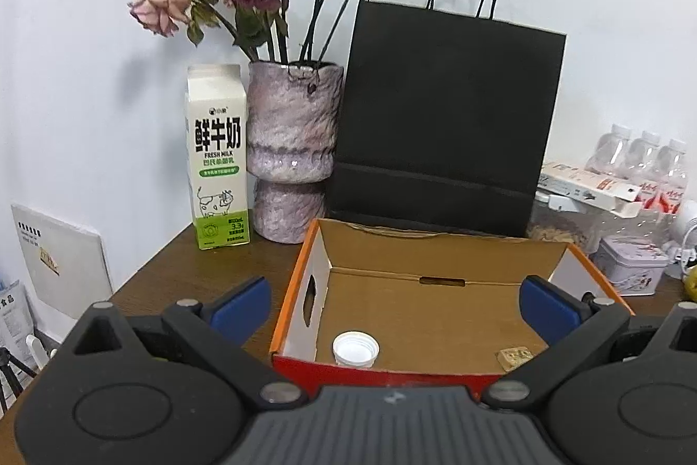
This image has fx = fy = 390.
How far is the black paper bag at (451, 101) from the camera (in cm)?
46.7
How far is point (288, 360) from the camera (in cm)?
23.8
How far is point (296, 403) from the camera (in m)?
0.057
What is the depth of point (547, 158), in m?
0.579
